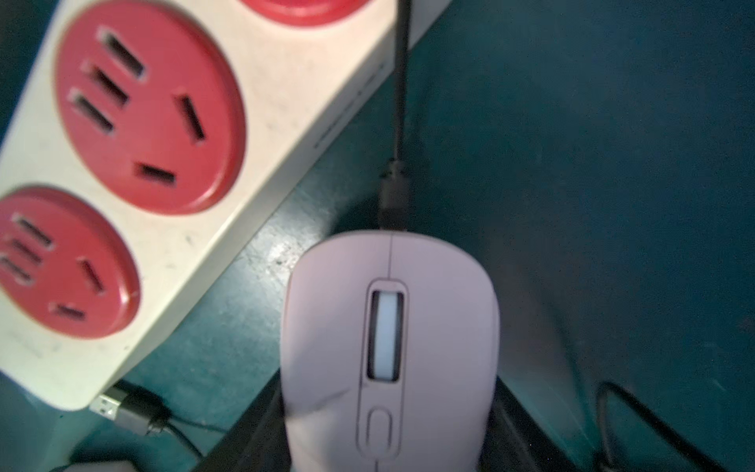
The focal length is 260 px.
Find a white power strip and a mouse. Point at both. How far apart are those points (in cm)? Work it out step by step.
White power strip: pixel (308, 74), depth ≈ 4.9 cm
Mouse: pixel (391, 318), depth ≈ 6.6 cm
Offset in the image plane ≈ 5.1 cm
Depth offset = 6.6 − 4.9 = 1.7 cm
Total distance = √(offset in the image plane² + depth offset²) = √(5.1² + 1.7²) = 5.4 cm
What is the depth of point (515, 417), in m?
0.072
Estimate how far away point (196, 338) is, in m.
0.103
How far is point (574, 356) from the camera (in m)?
0.092
